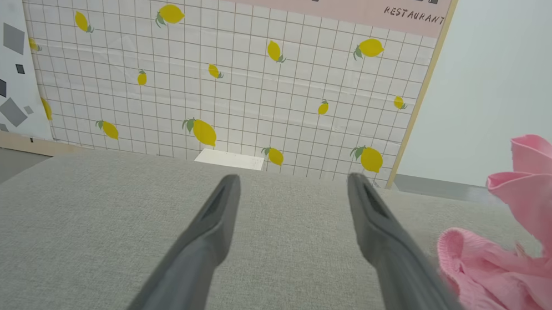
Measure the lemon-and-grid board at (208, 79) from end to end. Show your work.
Actual span ~ 124.7 cm
Edge pixels: (33, 56), (413, 108)
Span in pixels = sqrt((413 - 33)**2 + (108 - 56)**2) = 384 px
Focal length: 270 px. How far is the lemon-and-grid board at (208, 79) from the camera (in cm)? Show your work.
Distance from the camera = focal length * actual span / span in pixels = 270 * 124.7 / 384 = 87.7 cm
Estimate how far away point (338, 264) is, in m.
0.27
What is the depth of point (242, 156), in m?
0.96
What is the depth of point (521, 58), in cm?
87.1
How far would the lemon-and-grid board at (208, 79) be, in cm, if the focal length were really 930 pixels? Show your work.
Distance from the camera = focal length * actual span / span in pixels = 930 * 124.7 / 384 = 302.0 cm
